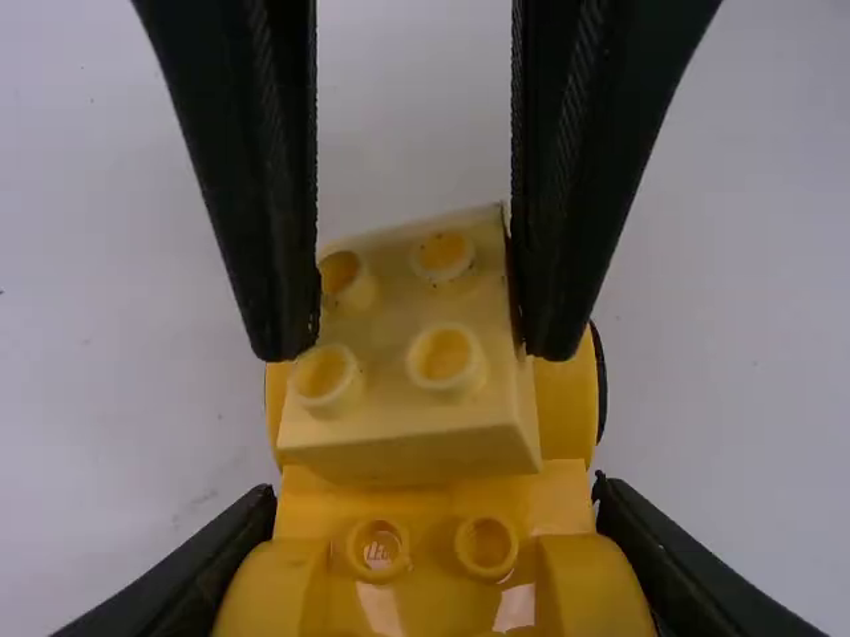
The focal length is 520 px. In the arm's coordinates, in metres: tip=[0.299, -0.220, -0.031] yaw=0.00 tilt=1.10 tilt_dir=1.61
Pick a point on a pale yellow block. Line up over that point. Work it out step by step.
Pale yellow block: pixel (385, 425)
Spot straight below the gripper: (438, 511)
Error right in the picture ≈ -0.003 m
Error up in the picture ≈ 0.001 m
Picture right, in the arm's axes = (cos(yaw), sin(yaw)) = (cos(0.00), sin(0.00)) = (1.000, 0.000)
Picture up, in the arm's axes = (-sin(yaw), cos(yaw)) = (0.000, 1.000)
Move = error right × picture right + error up × picture up = -0.003 × (1.000, 0.000) + 0.001 × (0.000, 1.000) = (-0.003, 0.001) m
New position = tip + move = (0.299, -0.220) + (-0.003, 0.001) = (0.296, -0.219) m
Length of the move = √((-0.003)² + 0.001²) = 0.003 m
Already lined up (within 0.02 m)? 0.003 < 0.02, so yes
